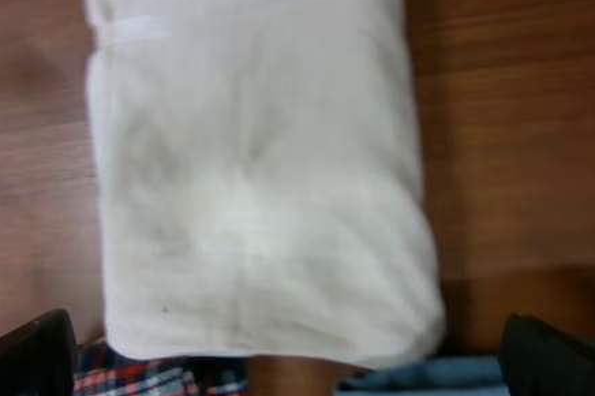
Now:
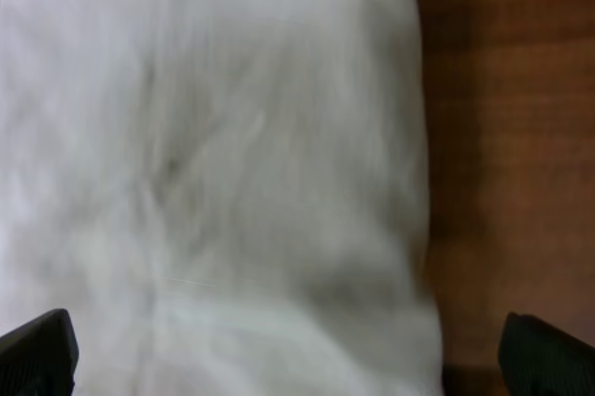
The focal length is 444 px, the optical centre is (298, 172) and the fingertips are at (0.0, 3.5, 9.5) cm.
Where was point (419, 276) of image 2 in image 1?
[421, 213]
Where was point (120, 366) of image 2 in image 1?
[222, 292]
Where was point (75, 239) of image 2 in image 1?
[180, 210]
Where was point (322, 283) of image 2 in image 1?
[360, 219]
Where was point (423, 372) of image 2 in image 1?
[427, 274]
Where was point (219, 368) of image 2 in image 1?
[293, 285]
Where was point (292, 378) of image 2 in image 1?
[344, 286]
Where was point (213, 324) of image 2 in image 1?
[287, 257]
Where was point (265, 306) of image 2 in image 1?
[322, 239]
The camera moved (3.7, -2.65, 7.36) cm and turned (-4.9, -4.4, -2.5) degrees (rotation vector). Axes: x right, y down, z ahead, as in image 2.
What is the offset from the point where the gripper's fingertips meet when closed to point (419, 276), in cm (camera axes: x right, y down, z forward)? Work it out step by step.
Match in image 1: (421, 213)
Lens distortion: small
With the camera's turn undone = (421, 213) rotated by (4.9, 4.4, 2.5) degrees = (457, 182)
Disparity in y = 182 - 276 = -94 px
Pixels from centre = 182 - 172 = 10 px
Depth = (focal length * move down - pixels from centre * move ahead) / disparity = (444 * (-2.65) - 10 * 7.36) / (-94) = (-1176.6 - 73.6) / (-94) = -1250.2 / (-94) = 13.3 cm
Right of the camera = (x - centre x) * depth / focal length = (419 - 298) * 13.3 / 444 = 3.6 cm
Down from the camera = (y - centre y) * depth / focal length = (276 - 172) * 13.3 / 444 = 3.1 cm
From the fingertips = (right, down, depth) - fingertips = (3.6, 3.1, 13.3) - (0.0, 3.5, 9.5) = (3.6, -0.4, 3.8) cm
Would closing now pinch that exact spot? no
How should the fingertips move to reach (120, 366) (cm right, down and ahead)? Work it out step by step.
Match in image 1: (222, 292)
Lens distortion: small
With the camera's turn undone = (222, 292) rotated by (4.9, 4.4, 2.5) degrees = (254, 248)
Disparity in x = 254 - 120 = 134 px
Pixels from centre = 254 - 298 = -44 px
Depth = (focal length * move right - pixels from centre * move ahead) / disparity = (444 * 3.7 - (-44) * 7.36) / 134 = (1642.8 - (-323.84)) / 134 = 1966.64 / 134 = 14.7 cm
Right of the camera = (x - centre x) * depth / focal length = (120 - 298) * 14.7 / 444 = -5.9 cm
Down from the camera = (y - centre y) * depth / focal length = (366 - 172) * 14.7 / 444 = 6.4 cm
From the fingertips = (right, down, depth) - fingertips = (-5.9, 6.4, 14.7) - (0.0, 3.5, 9.5) = (-5.9, 2.9, 5.2) cm
Would closing now pinch that exact spot? no
